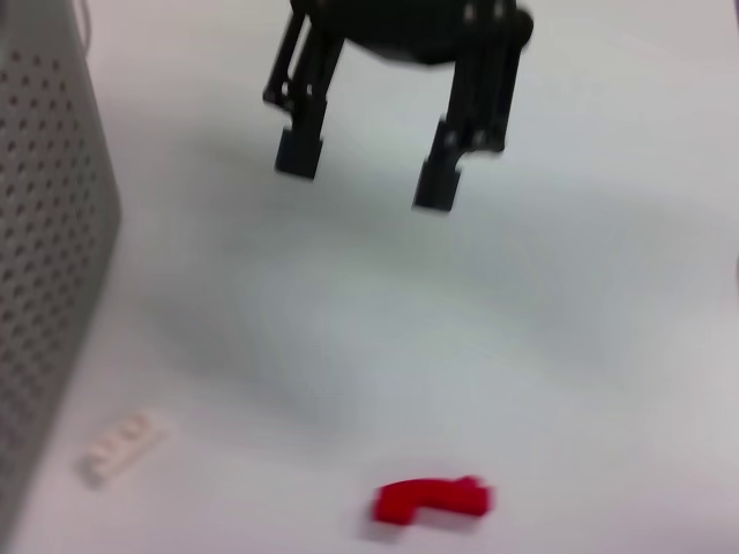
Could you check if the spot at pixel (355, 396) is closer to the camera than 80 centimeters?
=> yes
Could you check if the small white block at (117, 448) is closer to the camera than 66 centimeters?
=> yes
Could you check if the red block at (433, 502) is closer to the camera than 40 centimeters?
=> yes
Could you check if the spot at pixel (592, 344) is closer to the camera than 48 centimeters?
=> yes
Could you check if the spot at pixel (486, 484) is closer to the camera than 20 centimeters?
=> no
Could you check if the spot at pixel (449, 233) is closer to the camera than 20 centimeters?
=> no
